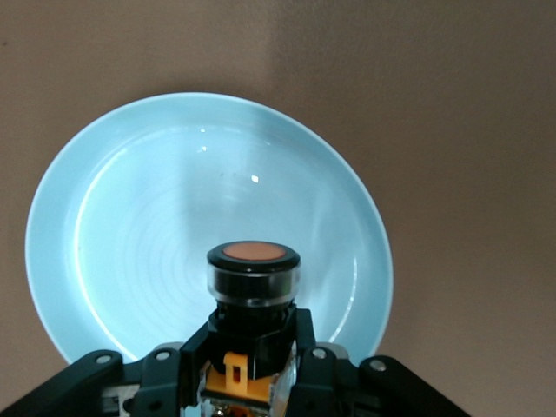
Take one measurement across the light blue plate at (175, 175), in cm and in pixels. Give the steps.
Real size ≈ 17.9 cm
Edge pixels: (28, 227), (383, 228)
Size in the image = √((383 - 28)² + (228 - 227)²) = 355 px
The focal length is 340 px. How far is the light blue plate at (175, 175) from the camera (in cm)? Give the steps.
Distance = focal length · real size / size in the image = 340 · 17.9 / 355 = 17.1 cm
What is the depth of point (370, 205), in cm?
16.1
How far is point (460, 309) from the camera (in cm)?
18.8
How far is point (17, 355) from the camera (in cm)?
21.4
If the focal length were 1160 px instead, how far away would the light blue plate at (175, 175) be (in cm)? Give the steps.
Distance = focal length · real size / size in the image = 1160 · 17.9 / 355 = 58.5 cm
